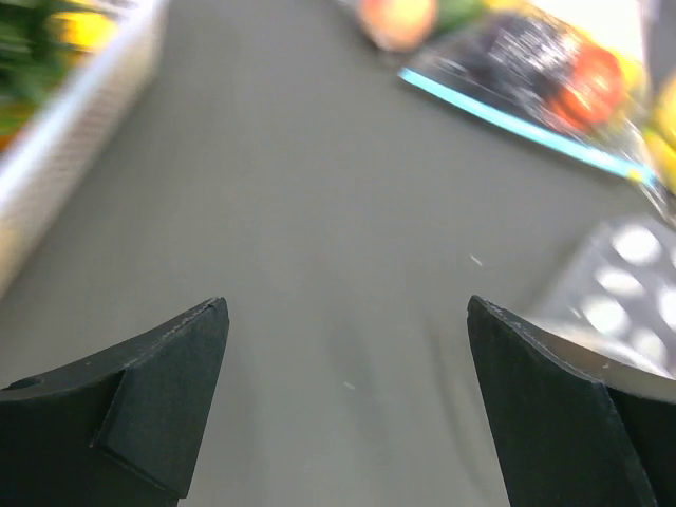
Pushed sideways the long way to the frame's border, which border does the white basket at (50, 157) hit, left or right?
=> right
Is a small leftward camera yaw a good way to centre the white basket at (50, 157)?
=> yes
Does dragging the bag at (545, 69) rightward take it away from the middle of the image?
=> yes
